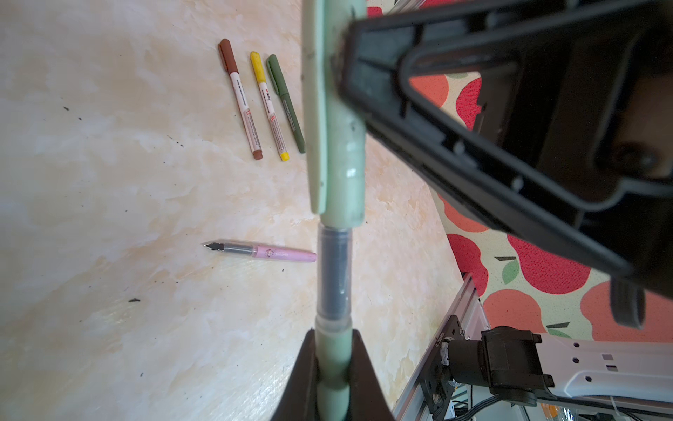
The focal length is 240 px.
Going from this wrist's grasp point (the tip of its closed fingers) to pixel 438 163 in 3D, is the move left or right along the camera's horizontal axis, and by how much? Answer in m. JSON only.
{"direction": "right", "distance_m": 0.027}

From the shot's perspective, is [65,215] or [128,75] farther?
[128,75]

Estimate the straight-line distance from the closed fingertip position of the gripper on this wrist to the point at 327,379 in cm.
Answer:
2.2

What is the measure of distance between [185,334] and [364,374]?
16.9 centimetres

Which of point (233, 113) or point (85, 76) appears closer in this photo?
point (85, 76)

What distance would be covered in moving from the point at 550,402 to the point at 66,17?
2.169 feet

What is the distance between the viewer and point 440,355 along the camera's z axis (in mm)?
409

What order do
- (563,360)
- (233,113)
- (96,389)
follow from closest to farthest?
(96,389)
(233,113)
(563,360)

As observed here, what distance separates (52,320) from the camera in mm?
137

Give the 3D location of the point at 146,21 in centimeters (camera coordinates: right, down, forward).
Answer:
(-18.1, -16.9, 23.0)

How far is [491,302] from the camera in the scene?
2.123ft

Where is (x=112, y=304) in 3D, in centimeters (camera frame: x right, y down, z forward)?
(-14.5, 6.2, 15.6)

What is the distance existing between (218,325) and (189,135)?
0.538 feet

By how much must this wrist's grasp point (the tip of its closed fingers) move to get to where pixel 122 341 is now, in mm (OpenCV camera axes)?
(-136, 32, 60)

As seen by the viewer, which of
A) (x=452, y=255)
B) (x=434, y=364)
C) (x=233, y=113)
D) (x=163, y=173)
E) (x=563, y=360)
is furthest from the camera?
(x=452, y=255)

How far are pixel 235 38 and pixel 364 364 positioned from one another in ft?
1.204

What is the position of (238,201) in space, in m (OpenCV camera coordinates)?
(-0.095, -0.004, 0.242)

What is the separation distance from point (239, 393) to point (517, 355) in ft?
1.228

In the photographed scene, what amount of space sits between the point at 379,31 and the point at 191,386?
22.9 centimetres

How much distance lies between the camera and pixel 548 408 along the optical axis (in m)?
0.605

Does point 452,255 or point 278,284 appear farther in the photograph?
point 452,255

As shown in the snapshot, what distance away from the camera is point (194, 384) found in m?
0.173

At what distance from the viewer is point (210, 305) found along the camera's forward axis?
0.196m

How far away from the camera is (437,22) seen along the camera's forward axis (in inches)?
2.04

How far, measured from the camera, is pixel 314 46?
54 mm

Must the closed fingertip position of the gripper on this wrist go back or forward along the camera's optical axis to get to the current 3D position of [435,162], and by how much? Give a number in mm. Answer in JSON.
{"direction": "back", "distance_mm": 36}

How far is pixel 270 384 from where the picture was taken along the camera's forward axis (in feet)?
0.690
